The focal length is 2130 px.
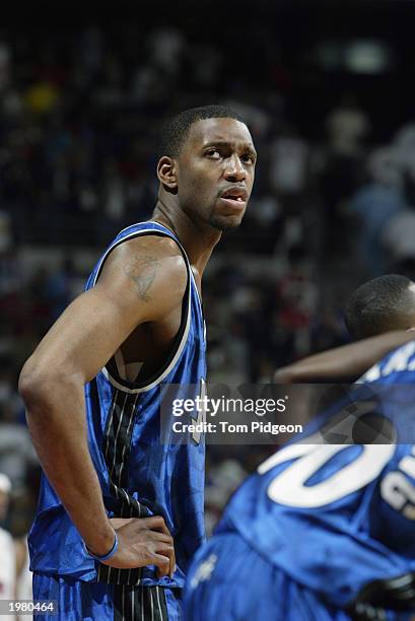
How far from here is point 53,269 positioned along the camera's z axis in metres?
15.5

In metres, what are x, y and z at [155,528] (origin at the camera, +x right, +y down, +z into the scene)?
(-0.12, 0.50, 4.86)

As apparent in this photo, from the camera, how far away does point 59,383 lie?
4301 mm

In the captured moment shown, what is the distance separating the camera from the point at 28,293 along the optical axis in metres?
14.7

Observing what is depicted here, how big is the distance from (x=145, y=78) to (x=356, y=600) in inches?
677

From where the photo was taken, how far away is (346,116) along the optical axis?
21.0 meters

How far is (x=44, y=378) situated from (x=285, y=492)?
578 mm

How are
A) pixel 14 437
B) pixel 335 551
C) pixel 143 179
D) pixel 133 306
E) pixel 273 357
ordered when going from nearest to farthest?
pixel 335 551 → pixel 133 306 → pixel 273 357 → pixel 14 437 → pixel 143 179

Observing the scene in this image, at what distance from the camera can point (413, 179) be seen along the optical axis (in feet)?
59.5

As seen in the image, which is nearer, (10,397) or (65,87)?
(10,397)

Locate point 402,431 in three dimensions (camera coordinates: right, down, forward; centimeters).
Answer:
(37, 23, 405)

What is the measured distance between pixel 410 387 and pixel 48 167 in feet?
44.2

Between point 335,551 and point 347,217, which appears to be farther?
point 347,217

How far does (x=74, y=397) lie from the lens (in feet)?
14.3

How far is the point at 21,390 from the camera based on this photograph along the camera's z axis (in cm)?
431

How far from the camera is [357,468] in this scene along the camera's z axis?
3.95m

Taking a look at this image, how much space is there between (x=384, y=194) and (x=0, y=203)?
345 cm

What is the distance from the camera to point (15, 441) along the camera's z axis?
1033 cm

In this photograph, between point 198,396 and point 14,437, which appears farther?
point 14,437

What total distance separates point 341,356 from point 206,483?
139 centimetres

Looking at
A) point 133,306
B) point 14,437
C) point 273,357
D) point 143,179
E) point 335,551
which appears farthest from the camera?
point 143,179

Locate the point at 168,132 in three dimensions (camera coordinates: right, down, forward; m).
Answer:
(-0.10, -0.47, 5.60)

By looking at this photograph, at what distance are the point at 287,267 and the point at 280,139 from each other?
11.1ft
